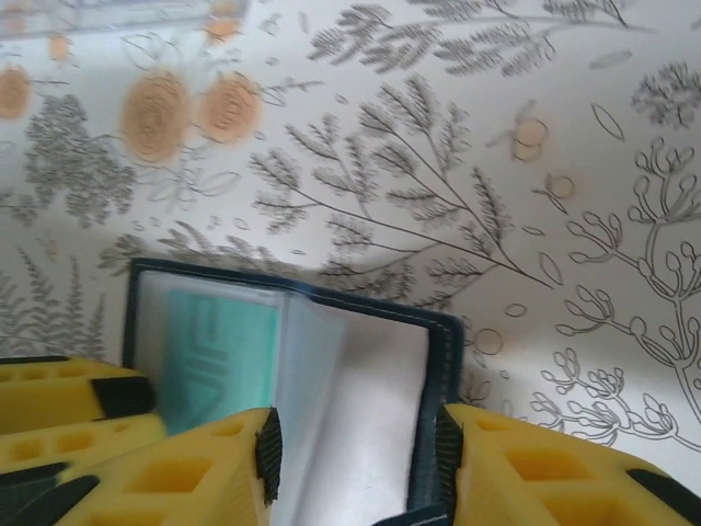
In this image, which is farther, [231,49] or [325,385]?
[231,49]

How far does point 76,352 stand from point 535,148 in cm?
23.0

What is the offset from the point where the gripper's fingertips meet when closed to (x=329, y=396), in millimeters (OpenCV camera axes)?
(-10, 14, 66)

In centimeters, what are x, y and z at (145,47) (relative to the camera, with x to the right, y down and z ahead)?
(-9.7, -9.9, 19.6)

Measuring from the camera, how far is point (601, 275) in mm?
130

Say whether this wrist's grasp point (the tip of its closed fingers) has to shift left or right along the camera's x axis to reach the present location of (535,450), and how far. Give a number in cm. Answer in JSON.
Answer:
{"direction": "right", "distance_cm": 2.9}

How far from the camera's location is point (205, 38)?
0.601 ft

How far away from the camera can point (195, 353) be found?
0.17 meters

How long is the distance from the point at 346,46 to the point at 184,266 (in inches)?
4.46

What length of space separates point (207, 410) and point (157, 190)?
0.330 feet

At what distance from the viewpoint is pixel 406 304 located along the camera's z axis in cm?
15.3

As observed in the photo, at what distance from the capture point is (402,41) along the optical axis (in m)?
0.15

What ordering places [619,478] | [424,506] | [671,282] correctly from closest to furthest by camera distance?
1. [619,478]
2. [671,282]
3. [424,506]

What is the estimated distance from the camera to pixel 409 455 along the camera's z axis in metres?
0.15

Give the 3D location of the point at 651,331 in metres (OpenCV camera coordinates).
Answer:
(0.088, 0.020, 0.126)

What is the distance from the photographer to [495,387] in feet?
0.47

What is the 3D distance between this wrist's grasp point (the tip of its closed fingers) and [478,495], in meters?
0.03

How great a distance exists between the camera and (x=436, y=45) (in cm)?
14.7

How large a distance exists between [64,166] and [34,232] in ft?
0.14

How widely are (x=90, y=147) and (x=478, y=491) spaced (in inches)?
8.96

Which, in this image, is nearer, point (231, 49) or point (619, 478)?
point (619, 478)

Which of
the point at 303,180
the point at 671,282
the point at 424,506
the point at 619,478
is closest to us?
the point at 619,478

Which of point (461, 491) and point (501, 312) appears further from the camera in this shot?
point (501, 312)

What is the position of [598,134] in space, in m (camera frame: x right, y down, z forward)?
(0.075, -0.039, 0.130)

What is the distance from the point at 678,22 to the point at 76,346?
277mm

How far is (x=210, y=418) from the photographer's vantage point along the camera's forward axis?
167mm

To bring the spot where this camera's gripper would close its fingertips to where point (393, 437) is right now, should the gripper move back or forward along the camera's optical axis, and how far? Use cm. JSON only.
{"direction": "forward", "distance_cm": 5.8}
